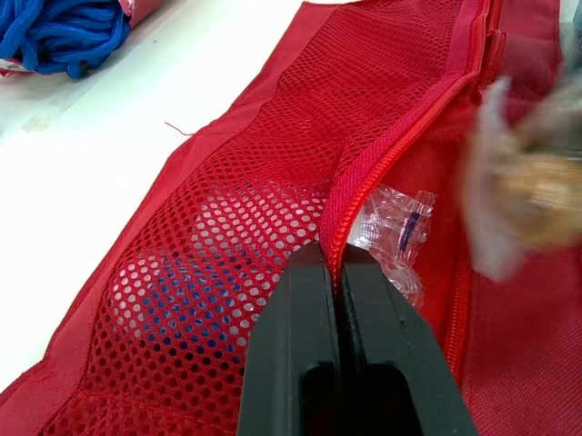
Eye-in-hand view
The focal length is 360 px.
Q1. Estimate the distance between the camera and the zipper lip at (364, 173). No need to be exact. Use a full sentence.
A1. The camera's distance to the zipper lip at (364, 173) comes out to 4 in.

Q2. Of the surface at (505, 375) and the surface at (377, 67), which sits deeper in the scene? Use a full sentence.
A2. Of the pair the surface at (505, 375) and the surface at (377, 67), the one farther out is the surface at (377, 67).

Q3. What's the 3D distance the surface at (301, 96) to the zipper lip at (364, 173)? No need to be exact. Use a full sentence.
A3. Measured in 3D, the distance from the surface at (301, 96) to the zipper lip at (364, 173) is 4 in.

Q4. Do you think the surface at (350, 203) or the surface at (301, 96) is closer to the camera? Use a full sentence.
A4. The surface at (350, 203) and the surface at (301, 96) differ in depth, and the closer of them is the surface at (350, 203).

